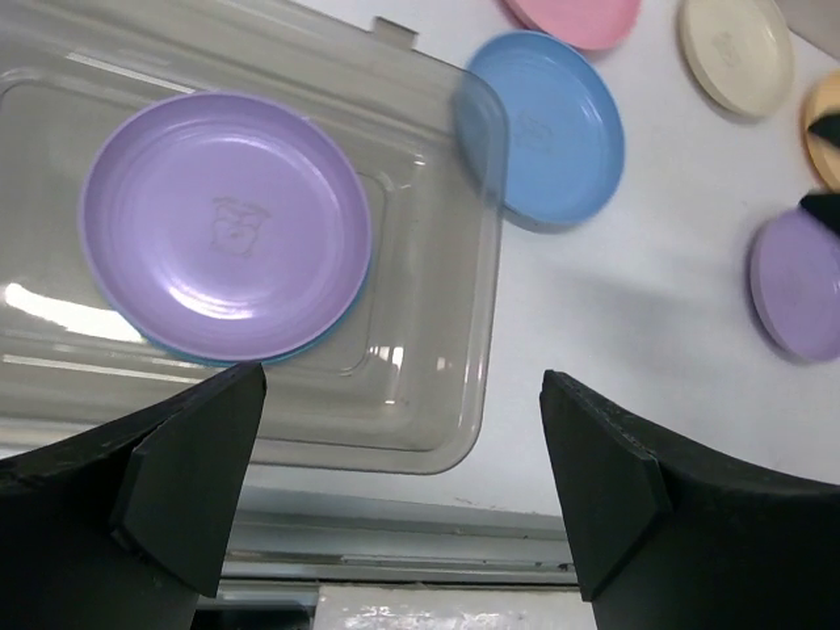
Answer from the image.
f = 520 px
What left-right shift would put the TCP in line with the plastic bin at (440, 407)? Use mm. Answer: Right 21 mm.
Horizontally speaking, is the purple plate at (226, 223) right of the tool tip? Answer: No.
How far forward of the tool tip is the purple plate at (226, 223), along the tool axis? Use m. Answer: 0.21 m.
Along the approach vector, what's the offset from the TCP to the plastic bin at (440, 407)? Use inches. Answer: 5 in.
